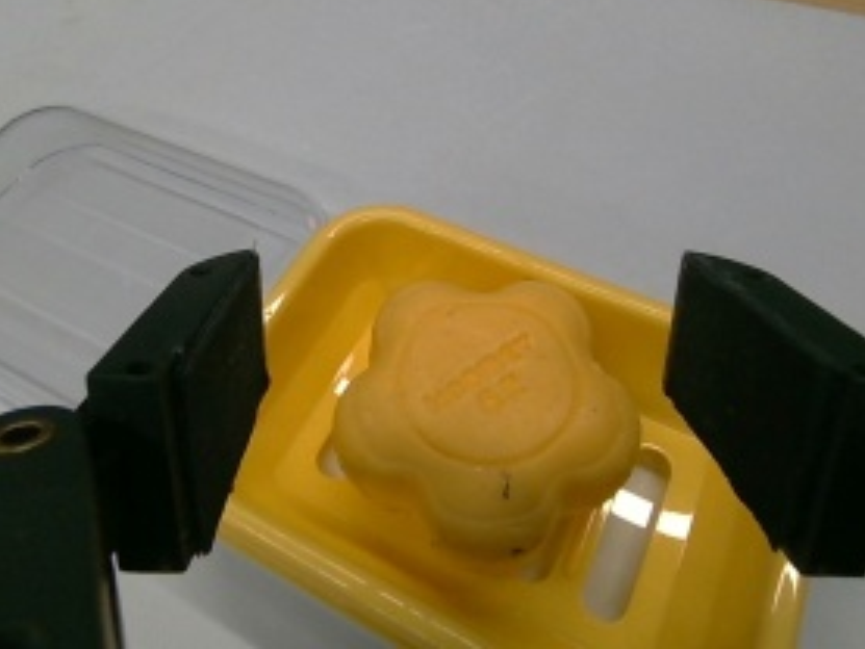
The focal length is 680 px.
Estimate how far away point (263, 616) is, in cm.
15.9
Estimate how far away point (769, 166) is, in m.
0.232
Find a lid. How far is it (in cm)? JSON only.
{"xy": [26, 260], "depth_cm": 22.6}
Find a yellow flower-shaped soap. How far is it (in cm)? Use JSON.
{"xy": [485, 435], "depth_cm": 13.3}
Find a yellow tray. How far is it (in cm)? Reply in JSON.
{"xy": [713, 588], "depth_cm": 14.5}
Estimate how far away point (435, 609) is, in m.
0.126
